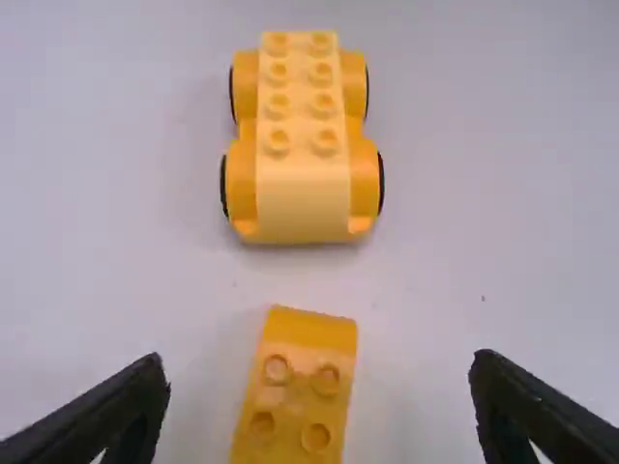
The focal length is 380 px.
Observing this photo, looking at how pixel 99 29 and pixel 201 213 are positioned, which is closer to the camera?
pixel 201 213

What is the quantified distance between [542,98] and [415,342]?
0.15m

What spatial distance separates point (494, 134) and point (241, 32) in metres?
0.15

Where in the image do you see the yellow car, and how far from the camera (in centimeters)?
(302, 180), 12.9 centimeters

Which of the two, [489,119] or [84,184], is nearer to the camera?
[84,184]

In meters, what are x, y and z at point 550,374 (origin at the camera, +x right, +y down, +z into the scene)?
(0.086, 0.052, 0.139)

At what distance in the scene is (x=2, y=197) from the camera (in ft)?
0.53

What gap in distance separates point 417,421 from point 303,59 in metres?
0.14

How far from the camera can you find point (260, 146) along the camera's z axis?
13.1 cm

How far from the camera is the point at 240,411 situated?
13.0 cm

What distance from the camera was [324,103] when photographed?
14.0 centimetres

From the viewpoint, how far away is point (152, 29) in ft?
0.69

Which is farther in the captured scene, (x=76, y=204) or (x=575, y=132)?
(x=575, y=132)

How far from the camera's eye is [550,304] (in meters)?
0.15

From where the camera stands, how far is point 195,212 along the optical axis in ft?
0.53

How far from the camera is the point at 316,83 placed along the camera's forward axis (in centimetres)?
14.3

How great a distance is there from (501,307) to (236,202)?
0.363 feet

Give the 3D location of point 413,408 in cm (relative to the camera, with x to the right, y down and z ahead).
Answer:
(3.4, 6.1, 13.3)
